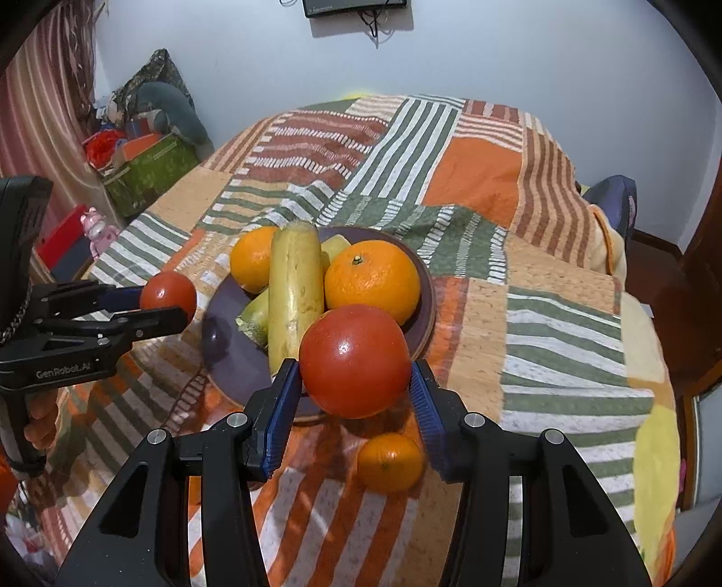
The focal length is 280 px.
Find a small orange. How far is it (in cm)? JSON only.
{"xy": [372, 272], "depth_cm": 17.1}
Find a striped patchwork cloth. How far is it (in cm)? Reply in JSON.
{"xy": [540, 339], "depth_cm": 16.7}
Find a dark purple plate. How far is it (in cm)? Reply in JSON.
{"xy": [237, 365], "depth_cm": 19.5}
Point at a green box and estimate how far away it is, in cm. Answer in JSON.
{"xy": [151, 172], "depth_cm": 102.4}
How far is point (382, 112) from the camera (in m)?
0.40
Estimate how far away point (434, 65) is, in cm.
77.7
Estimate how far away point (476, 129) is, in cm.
36.5
